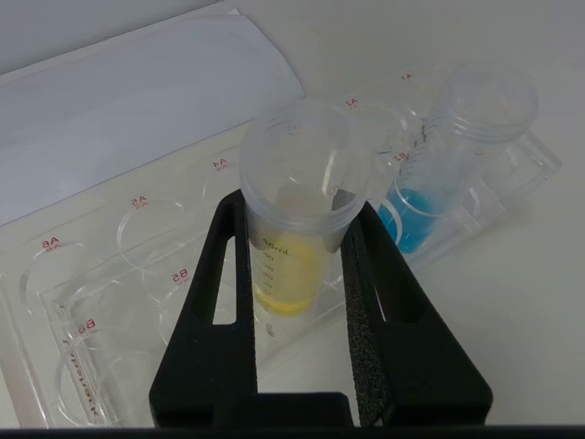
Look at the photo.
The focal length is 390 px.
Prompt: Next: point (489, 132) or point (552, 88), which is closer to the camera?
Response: Point (489, 132) is closer.

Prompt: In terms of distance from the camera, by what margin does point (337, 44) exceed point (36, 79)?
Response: Point (337, 44) is farther by 57 millimetres.

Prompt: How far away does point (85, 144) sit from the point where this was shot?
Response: Depth: 238 millimetres.

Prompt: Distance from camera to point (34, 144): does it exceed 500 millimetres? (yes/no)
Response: No.

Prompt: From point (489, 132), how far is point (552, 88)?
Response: It comes to 243 millimetres.

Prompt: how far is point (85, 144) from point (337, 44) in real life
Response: Best guess: 202 millimetres.

